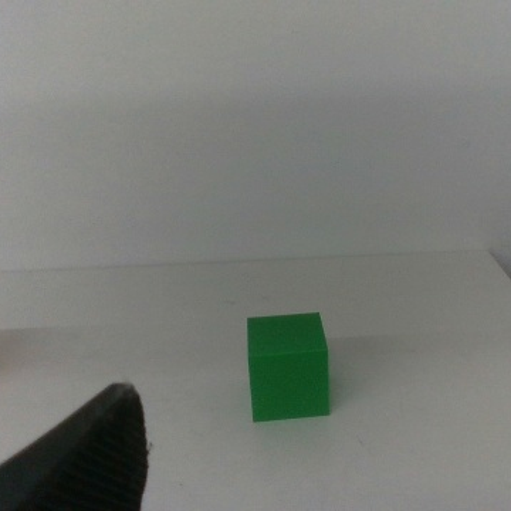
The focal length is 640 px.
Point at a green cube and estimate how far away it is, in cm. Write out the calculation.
Pixel: (287, 342)
Edge pixels: (284, 315), (292, 418)
Apparent size = sqrt((292 - 284)**2 + (418 - 315)**2) = 103 px
Physical size ~ 6.7 cm
Distance = focal length * physical size / apparent size = 640 * 6.7 / 103 = 41.6 cm
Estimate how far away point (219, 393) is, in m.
0.444
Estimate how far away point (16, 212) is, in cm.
63.3
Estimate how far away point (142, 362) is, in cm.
48.5
